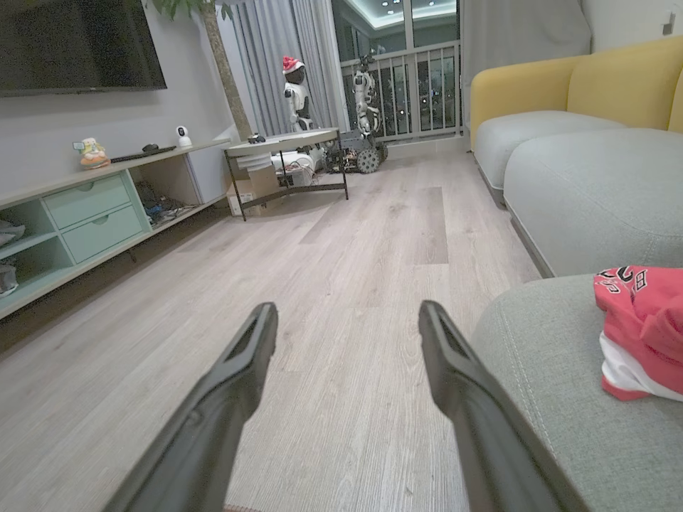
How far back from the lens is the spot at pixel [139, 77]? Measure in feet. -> Somewhere near 6.9ft.
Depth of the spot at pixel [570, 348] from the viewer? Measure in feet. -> About 1.1ft from the camera.
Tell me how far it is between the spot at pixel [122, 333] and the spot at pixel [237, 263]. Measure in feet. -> Somewhere around 1.9ft.
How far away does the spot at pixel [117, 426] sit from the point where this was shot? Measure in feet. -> Roughly 2.8ft.
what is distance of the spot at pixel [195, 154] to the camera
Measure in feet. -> The depth is 7.0ft.
